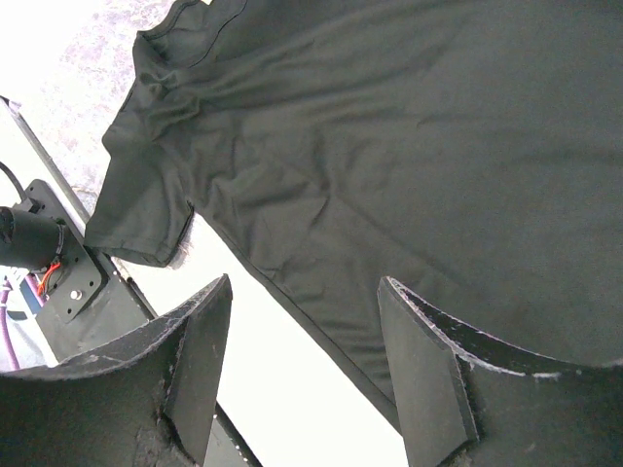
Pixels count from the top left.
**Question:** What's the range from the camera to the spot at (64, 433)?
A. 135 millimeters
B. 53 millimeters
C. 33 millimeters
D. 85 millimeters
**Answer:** B

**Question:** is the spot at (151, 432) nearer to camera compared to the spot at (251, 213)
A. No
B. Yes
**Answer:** B

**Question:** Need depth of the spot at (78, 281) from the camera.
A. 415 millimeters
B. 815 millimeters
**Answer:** A

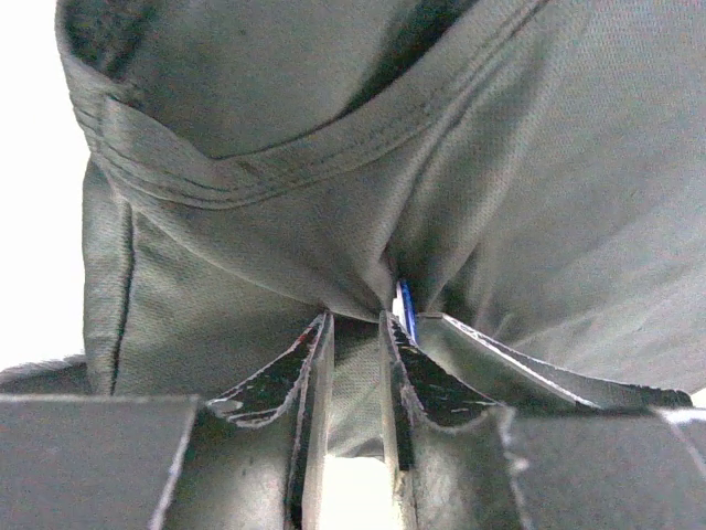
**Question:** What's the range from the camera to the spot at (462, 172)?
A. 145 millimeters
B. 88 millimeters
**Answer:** A

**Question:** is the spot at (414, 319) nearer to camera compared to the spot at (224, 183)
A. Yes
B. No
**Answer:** B

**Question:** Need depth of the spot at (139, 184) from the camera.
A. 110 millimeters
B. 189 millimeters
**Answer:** A

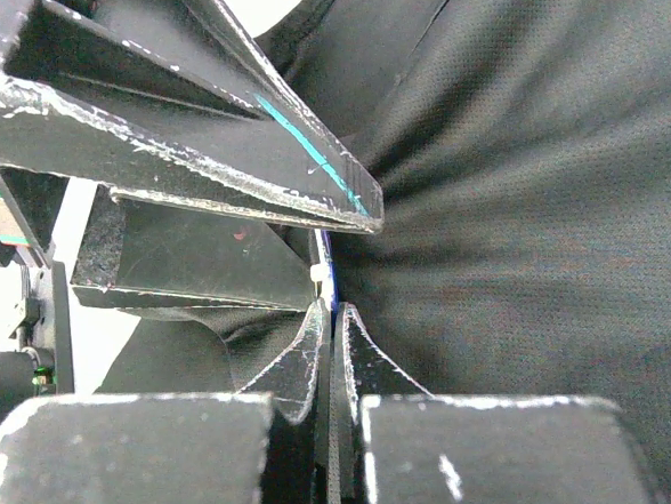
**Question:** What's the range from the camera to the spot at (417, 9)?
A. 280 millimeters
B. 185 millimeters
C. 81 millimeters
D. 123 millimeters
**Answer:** B

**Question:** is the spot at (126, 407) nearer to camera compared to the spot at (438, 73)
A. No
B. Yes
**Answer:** B

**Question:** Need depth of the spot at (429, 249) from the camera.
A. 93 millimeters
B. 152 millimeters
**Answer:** B

